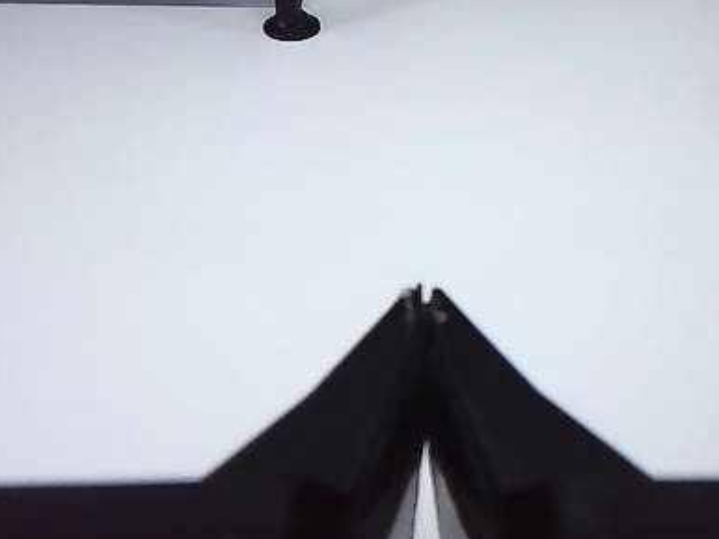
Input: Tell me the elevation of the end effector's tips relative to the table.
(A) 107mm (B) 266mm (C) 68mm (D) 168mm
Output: A
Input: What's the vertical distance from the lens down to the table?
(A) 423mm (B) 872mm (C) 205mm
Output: C
